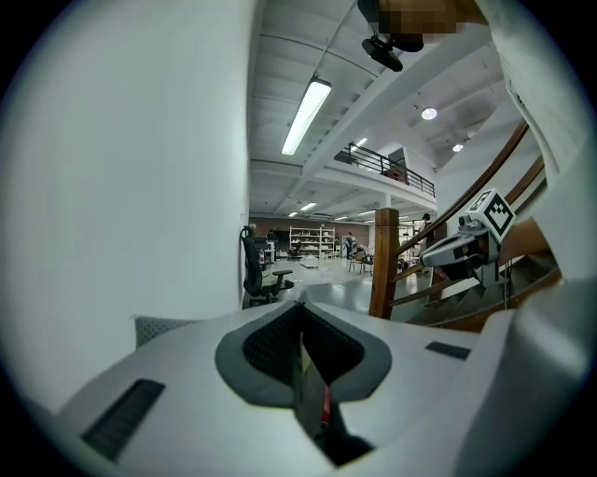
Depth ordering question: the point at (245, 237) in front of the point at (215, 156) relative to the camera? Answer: No
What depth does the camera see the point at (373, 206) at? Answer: 4.93 m
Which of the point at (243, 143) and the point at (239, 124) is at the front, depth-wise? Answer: The point at (239, 124)
